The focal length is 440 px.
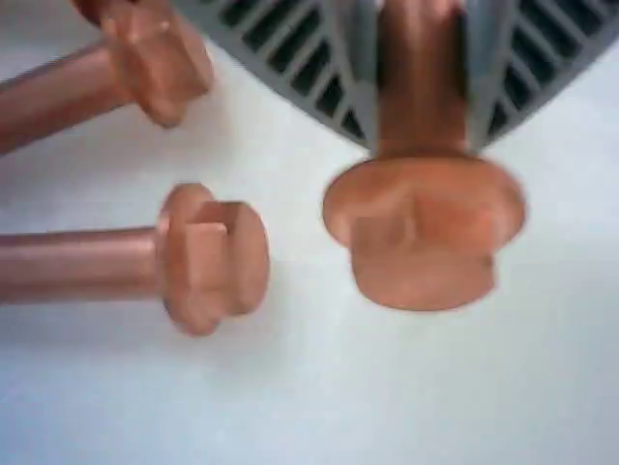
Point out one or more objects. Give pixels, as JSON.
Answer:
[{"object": "bolt", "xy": [423, 228]}]

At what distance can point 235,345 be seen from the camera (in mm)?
163

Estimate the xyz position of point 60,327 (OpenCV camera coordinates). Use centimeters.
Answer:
(-8.6, 3.6, 15.9)

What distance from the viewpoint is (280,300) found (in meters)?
0.156

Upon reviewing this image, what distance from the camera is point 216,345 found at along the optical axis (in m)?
0.162

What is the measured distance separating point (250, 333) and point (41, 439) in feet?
0.334

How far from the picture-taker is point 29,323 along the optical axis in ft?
0.517

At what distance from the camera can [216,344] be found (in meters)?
0.162

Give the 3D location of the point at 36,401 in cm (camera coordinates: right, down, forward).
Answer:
(-10.3, 6.8, 17.2)

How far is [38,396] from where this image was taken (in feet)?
0.561

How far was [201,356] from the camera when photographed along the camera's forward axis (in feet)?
0.539

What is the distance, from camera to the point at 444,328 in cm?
16.0
